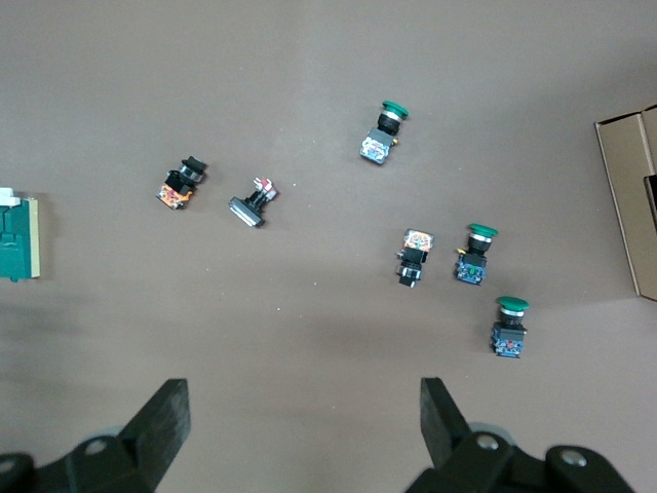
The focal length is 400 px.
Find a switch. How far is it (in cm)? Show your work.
Position in the image: (18, 239)
Endpoints: (20, 198), (20, 279)
Size in the image = 279 − 198 = 81 px
True size ≈ 12.2 cm
Depth = focal length × true size / size in the image = 400 × 12.2 / 81 = 60.2 cm
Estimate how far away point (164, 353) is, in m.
0.614
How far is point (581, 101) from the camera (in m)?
0.513
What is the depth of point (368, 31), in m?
0.530
